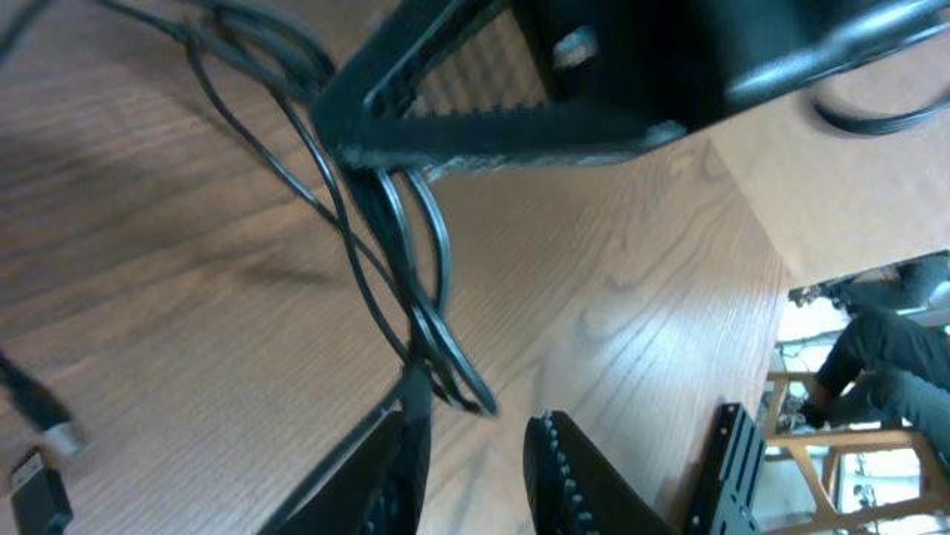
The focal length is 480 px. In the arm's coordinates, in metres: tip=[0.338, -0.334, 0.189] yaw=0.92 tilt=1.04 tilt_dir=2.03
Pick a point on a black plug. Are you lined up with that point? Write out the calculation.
Black plug: at (40, 503)
Going straight down, the gripper lands at: (236, 465)
Gap right in the picture ≈ -0.069 m
Gap up in the picture ≈ -0.016 m
Picture right, in the arm's axes = (cos(yaw), sin(yaw)) = (cos(0.92), sin(0.92)) = (0.606, 0.796)
Picture up, in the arm's axes = (-sin(yaw), cos(yaw)) = (-0.796, 0.606)
Move = gap right × picture right + gap up × picture up = -0.069 × (0.606, 0.796) + (-0.016) × (-0.796, 0.606) = (-0.029, -0.065) m
New position = tip + move = (0.338, -0.334) + (-0.029, -0.065) = (0.309, -0.399) m
Distance to move = √((-0.029)² + (-0.065)²) = 0.071 m
Lined up (within 0.02 m)? 0.071 ≥ 0.02, so no
